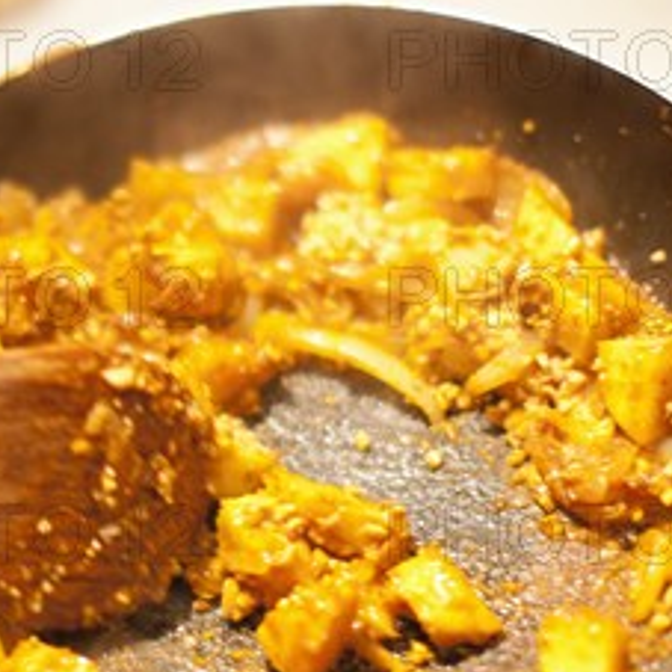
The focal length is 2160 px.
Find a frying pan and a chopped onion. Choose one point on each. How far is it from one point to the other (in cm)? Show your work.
Frying pan: at (176, 655), depth ≈ 50.4 cm
Chopped onion: at (356, 359), depth ≈ 54.5 cm
Difference in the image plane ≈ 8.4 cm
Depth difference = 54.5 − 50.4 = 4.1 cm
Total distance = √(difference in the image plane² + depth difference²) = √(8.4² + 4.1²) = 9.3 cm
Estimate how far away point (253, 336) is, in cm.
55.8
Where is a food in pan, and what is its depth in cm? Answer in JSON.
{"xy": [306, 543], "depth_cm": 50.3}
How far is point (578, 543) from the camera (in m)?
0.508
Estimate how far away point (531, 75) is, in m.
0.563
